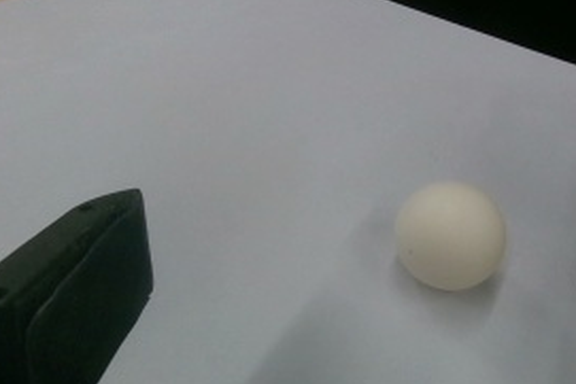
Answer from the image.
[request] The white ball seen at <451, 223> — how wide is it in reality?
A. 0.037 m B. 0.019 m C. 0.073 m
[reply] A
